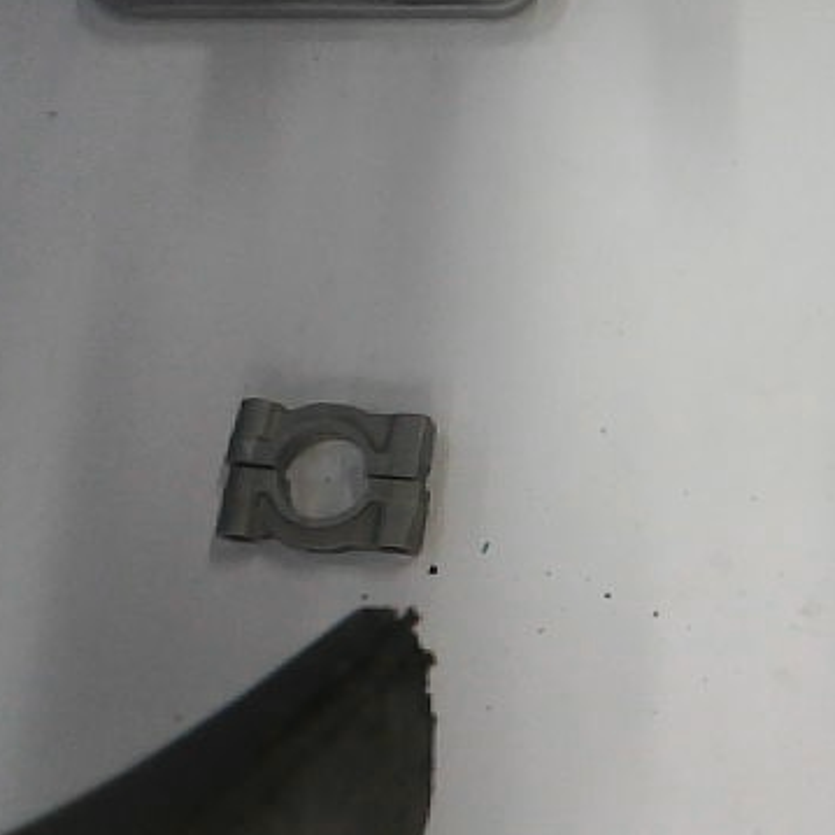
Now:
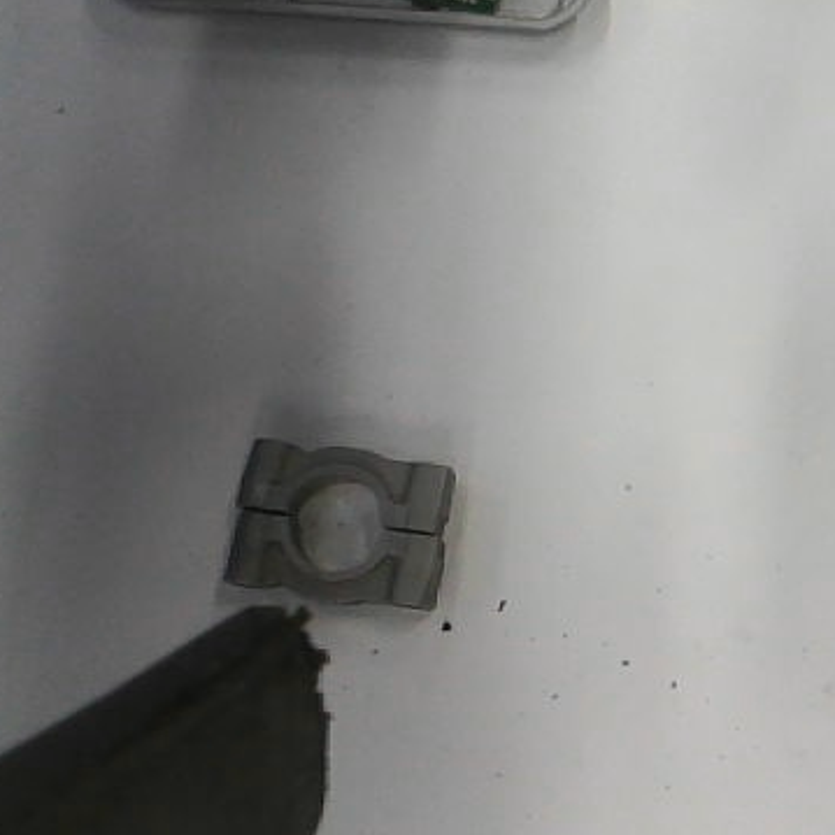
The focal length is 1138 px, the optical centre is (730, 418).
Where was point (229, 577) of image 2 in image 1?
[221, 530]
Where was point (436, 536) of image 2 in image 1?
[418, 481]
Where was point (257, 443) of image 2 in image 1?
[244, 402]
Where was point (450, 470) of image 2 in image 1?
[429, 420]
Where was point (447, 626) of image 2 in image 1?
[434, 569]
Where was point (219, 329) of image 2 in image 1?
[206, 303]
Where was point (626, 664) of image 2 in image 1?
[608, 596]
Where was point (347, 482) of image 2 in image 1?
[332, 439]
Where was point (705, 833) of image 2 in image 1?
[692, 754]
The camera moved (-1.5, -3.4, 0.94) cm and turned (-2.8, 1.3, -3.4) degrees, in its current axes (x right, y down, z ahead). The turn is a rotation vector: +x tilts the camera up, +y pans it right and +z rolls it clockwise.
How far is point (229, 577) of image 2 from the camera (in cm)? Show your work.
Match in image 1: (221, 530)
Lens distortion: small
With the camera's turn undone = (221, 530) rotated by (2.8, -1.3, 3.4) degrees = (187, 444)
Shift in y = 444 - 577 = -133 px
Pixels from centre = 444 - 418 = 26 px
Depth = (focal length * move down - pixels from centre * move ahead) / shift = (1138 * (-3.4) - 26 * 0.94) / (-133) = (-3869.2 - 24.44) / (-133) = -3893.64 / (-133) = 29.3 cm
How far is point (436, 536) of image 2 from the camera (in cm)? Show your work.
Match in image 1: (418, 481)
Lens distortion: small
With the camera's turn undone = (418, 481) rotated by (2.8, -1.3, 3.4) degrees = (389, 406)
Shift in y = 406 - 536 = -130 px
Pixels from centre = 406 - 418 = -12 px
Depth = (focal length * move down - pixels from centre * move ahead) / shift = (1138 * (-3.4) - (-12) * 0.94) / (-130) = (-3869.2 - (-11.28)) / (-130) = -3857.92 / (-130) = 29.7 cm
